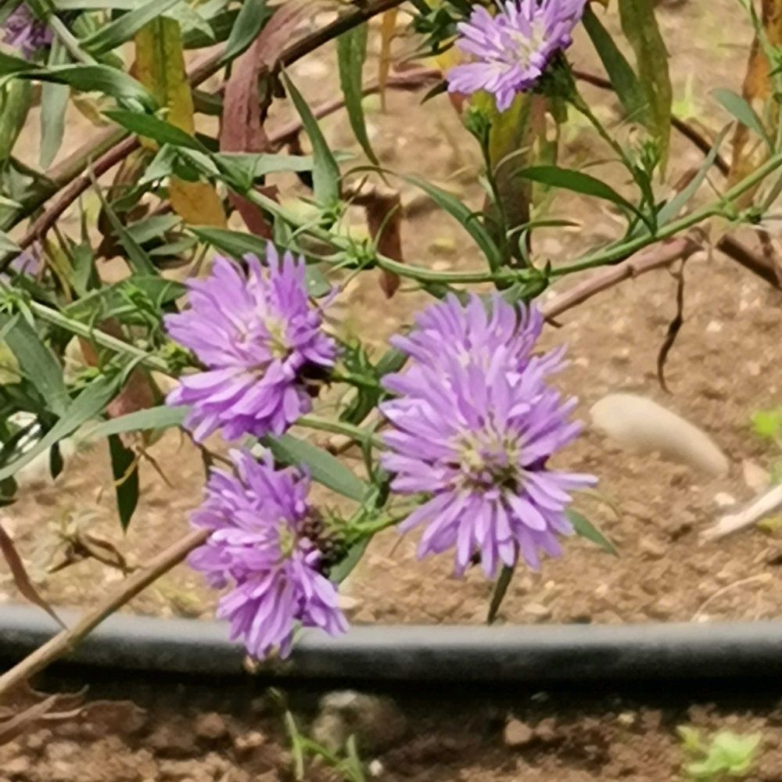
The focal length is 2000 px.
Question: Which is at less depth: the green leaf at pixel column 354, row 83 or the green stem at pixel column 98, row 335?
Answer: the green stem

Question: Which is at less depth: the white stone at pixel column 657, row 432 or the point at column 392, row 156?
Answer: the white stone at pixel column 657, row 432

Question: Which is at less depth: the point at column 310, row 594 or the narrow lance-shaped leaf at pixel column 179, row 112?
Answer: the point at column 310, row 594

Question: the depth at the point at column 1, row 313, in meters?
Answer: roughly 0.325 m

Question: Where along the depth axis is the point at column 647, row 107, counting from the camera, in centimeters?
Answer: roughly 36.1 cm

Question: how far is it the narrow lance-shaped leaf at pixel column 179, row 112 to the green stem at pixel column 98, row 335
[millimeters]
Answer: roughly 51 mm

